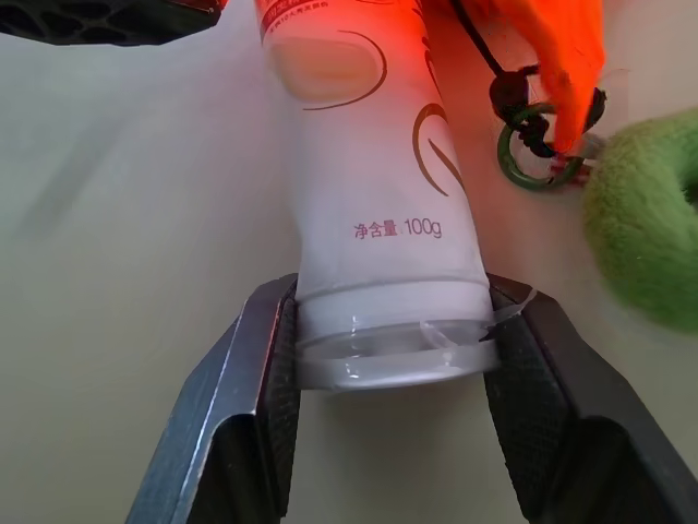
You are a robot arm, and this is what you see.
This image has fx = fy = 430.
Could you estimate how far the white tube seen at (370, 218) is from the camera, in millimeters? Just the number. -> 81
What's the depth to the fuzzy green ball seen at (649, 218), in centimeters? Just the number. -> 9
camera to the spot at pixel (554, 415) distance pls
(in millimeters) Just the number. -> 62
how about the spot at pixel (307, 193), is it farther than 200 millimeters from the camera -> no
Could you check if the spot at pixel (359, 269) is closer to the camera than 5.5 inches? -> yes
